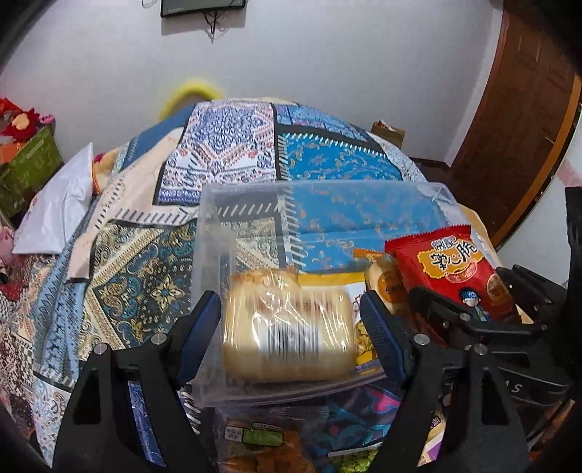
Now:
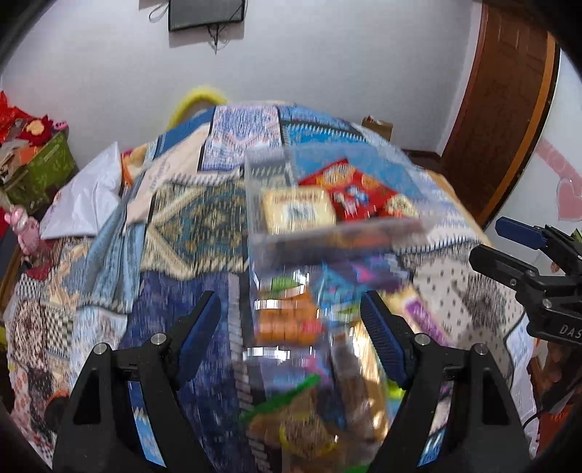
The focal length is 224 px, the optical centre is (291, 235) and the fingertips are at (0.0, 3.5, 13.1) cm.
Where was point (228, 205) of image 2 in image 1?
[187, 266]
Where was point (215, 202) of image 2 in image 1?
[170, 258]
